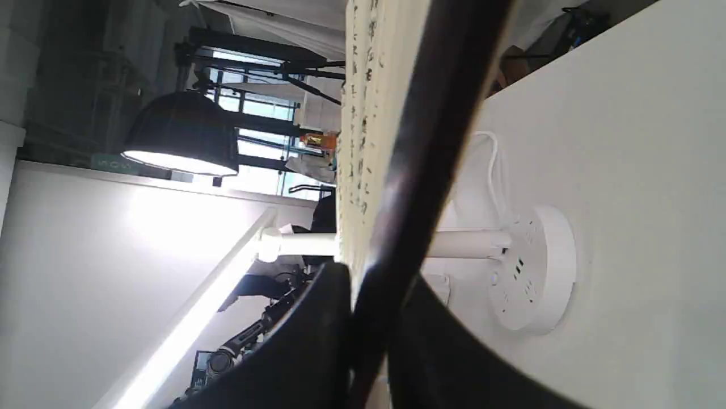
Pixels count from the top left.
closer to viewer point column 264, row 225 vs point column 17, row 74: point column 264, row 225
point column 639, row 109 or point column 241, row 227 farther away: point column 241, row 227
point column 22, row 364 depth estimate: 3.41 m
estimated 3D distance, point column 22, row 364 to point column 85, row 285: 0.63 m
Distance (point column 212, row 226, point column 264, row 225): 3.41 m
depth of point column 212, row 226: 3.74 m
depth at point column 85, row 285: 3.51 m
3D dist point column 17, row 74 to point column 639, row 109: 4.54 m
